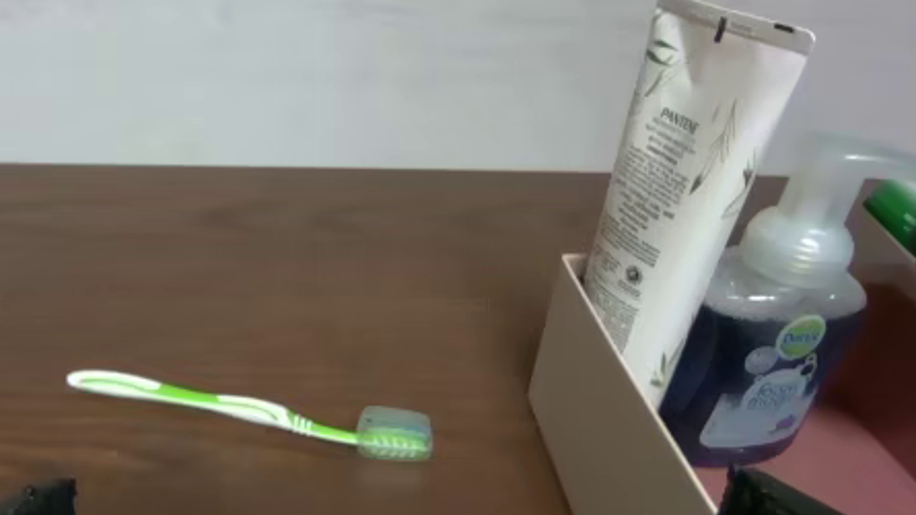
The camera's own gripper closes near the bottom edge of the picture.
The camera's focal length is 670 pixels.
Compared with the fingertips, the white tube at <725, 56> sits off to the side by 12.1 centimetres right.
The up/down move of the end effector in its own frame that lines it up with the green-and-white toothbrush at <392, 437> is 13.9 centimetres down.
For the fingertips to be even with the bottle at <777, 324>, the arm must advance 17.6 centimetres.
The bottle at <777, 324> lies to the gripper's right.
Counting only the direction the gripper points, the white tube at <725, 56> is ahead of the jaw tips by 17.5 centimetres.
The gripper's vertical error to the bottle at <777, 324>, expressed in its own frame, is 7.4 centimetres down.
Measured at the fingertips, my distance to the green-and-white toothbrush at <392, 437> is 22.8 centimetres.
